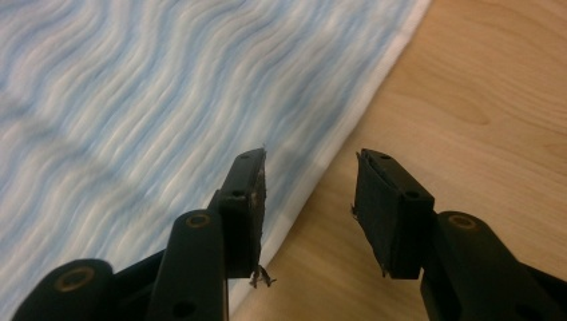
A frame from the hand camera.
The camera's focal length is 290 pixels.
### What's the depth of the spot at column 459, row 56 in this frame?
14.8 centimeters

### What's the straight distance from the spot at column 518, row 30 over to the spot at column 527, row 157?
6.8 centimeters

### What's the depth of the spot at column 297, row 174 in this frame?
13.9 centimeters

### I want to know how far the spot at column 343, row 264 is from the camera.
13.2 centimeters

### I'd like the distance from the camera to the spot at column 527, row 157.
13.9 centimeters

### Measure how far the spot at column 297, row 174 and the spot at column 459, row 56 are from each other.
10.4 centimeters

